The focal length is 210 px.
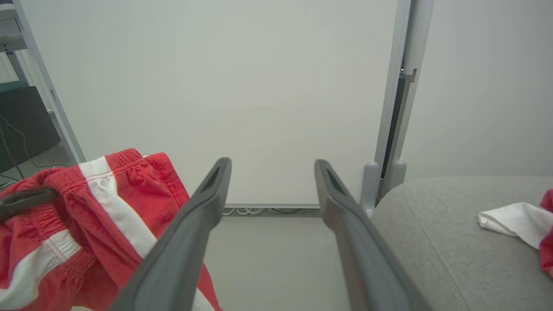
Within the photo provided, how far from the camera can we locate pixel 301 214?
79.7 centimetres

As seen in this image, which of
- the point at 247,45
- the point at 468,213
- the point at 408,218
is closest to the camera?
the point at 468,213

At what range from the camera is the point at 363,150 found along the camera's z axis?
618 millimetres

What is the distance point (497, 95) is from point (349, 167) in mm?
418

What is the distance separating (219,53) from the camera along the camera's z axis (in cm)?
52.9

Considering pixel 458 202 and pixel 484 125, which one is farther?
pixel 484 125

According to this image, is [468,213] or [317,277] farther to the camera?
[317,277]

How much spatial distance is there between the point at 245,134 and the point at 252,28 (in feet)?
0.894

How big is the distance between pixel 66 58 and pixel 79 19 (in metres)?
0.123

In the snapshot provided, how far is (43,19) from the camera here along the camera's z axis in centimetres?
52.0

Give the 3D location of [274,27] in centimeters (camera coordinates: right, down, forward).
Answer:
(0.1, -29.6, 49.3)

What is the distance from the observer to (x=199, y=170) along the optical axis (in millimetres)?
696

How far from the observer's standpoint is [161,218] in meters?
0.194

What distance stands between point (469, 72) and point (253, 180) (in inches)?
25.66

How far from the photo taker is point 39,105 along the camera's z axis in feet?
4.794

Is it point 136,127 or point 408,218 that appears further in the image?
point 136,127

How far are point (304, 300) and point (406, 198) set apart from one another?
1.212 feet

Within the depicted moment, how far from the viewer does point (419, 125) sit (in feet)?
1.890

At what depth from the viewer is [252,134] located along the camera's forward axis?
0.623 m

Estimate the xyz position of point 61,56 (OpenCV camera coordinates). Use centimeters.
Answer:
(-59.6, -27.3, 56.3)

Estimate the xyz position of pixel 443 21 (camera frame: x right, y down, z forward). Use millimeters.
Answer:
(383, -301, 458)

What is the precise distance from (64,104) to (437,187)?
0.985m

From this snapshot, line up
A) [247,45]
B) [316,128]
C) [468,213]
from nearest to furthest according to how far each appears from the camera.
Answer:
[468,213] → [247,45] → [316,128]
